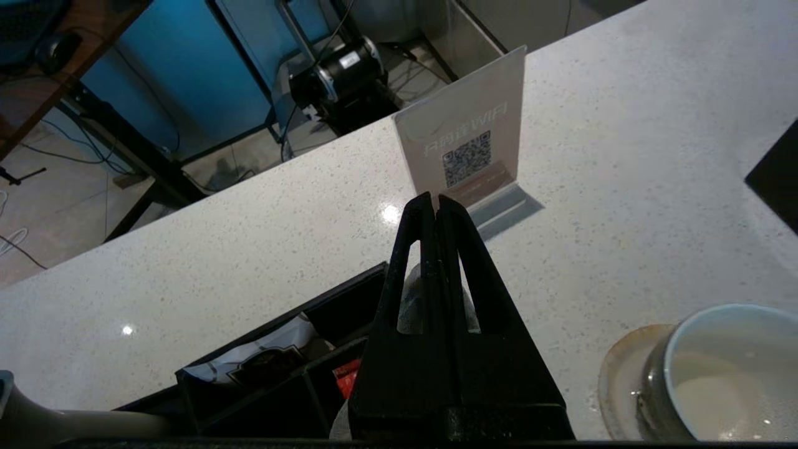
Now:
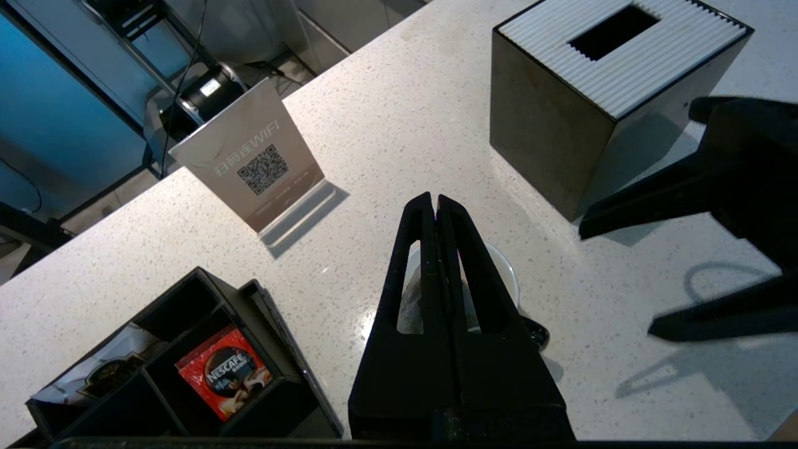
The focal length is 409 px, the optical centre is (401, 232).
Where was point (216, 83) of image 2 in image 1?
[356, 57]
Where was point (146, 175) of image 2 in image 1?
[264, 135]
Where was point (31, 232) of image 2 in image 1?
[159, 169]
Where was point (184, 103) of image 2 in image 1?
[322, 72]
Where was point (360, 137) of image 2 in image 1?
[562, 141]
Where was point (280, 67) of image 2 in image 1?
[412, 51]
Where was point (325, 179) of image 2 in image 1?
[516, 183]
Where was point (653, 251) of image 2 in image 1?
out of view
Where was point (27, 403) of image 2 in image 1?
[177, 373]
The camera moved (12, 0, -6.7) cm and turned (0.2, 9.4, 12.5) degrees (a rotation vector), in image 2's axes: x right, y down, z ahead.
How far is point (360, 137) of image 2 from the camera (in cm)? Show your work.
Match in image 1: (562, 141)
Lens distortion: small
With the camera's turn undone = (562, 141) rotated by (-0.2, -9.4, -12.5) degrees = (467, 122)
Disparity in x = 467 − 360 = 107 px
Pixels from centre = 467 − 401 = 66 px
Depth = (focal length × move right − pixels from centre × move ahead) / disparity = (409 × 12 − 66 × (-6.7)) / 107 = (4908 − (-442.2)) / 107 = 5350.2 / 107 = 50.0 cm
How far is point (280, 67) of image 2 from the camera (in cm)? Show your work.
Match in image 1: (412, 51)
Lens distortion: small
With the camera's turn undone = (412, 51) rotated by (-0.2, -9.4, -12.5) degrees = (305, 59)
Disparity in x = 305 − 280 = 25 px
Pixels from centre = 305 − 401 = -96 px
Depth = (focal length × move right − pixels from centre × move ahead) / disparity = (409 × 12 − (-96) × (-6.7)) / 25 = (4908 − 643.2) / 25 = 4264.8 / 25 = 170.6 cm
